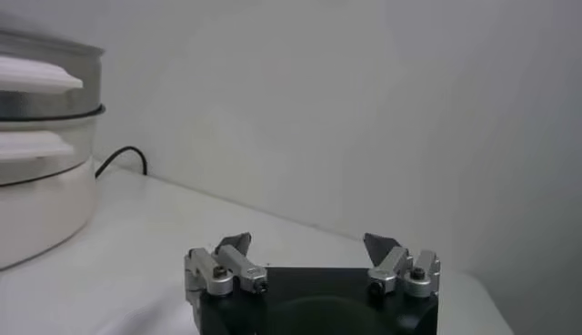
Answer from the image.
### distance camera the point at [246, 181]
Around 53.7 cm

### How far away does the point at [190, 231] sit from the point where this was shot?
Around 42.4 cm

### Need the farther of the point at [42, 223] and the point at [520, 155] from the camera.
The point at [520, 155]

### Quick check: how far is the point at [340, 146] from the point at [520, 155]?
Around 25.4 cm

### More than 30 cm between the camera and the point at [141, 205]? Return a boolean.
True

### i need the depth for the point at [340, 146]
Around 48.0 cm

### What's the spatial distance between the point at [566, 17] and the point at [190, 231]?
Around 56.7 cm

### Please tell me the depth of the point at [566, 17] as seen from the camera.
Around 37.4 cm

